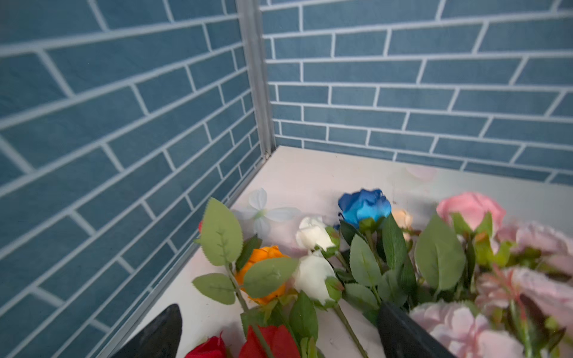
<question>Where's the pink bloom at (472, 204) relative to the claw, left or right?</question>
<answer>right</answer>
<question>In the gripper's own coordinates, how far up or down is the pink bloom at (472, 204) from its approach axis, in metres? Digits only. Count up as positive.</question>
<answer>-0.033</answer>
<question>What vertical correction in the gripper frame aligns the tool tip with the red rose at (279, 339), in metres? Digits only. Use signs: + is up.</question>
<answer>-0.110</answer>
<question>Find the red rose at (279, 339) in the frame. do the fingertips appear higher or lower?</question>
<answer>higher</answer>
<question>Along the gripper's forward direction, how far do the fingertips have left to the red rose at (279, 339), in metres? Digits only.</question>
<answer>0.045</answer>
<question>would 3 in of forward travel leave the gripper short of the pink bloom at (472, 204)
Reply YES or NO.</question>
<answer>YES</answer>
